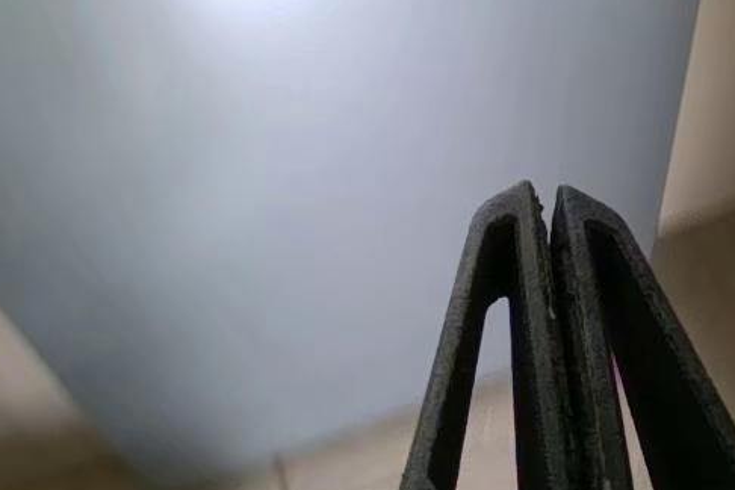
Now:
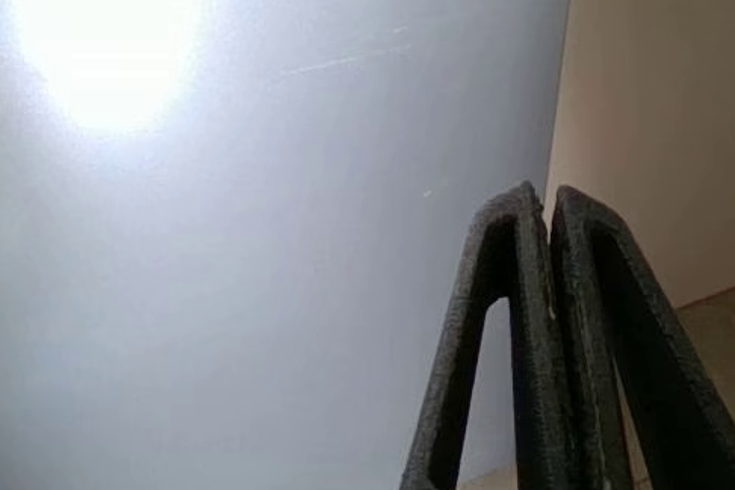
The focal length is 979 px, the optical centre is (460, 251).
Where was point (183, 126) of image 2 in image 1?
out of view
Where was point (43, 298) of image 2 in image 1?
[183, 165]
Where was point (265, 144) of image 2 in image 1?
[399, 11]
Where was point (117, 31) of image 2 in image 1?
out of view
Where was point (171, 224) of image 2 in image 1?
[305, 93]
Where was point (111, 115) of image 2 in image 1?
out of view
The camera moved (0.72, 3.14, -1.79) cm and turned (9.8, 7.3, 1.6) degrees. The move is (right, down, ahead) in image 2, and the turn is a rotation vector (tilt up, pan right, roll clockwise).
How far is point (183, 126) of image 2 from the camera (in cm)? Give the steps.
Match in image 1: out of view, so can't triangulate
Depth by eye ≈ 70.4 cm
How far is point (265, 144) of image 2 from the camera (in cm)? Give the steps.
Match in image 1: (399, 11)
Lens distortion: small
Without the rotation = (399, 11) rotated by (-9.8, -7.3, -1.6) degrees = (271, 184)
Parallax in y = 184 - 144 = 40 px
Pixels from centre = 184 - 251 = -67 px
Depth = (focal length · move down - pixels from centre · move ahead) / parallax = (979 · 3.14 - (-67) · (-1.79)) / 40 = (3074.06 - 119.93) / 40 = 2954.13 / 40 = 73.9 cm
